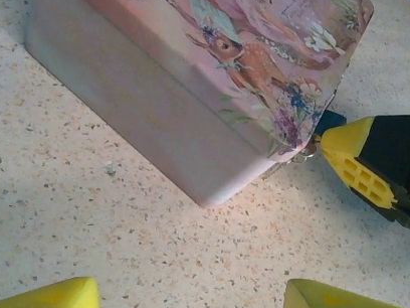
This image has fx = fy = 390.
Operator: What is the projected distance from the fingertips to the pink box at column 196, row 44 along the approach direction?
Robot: 14.1 cm
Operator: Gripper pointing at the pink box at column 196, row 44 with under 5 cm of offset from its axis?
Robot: yes
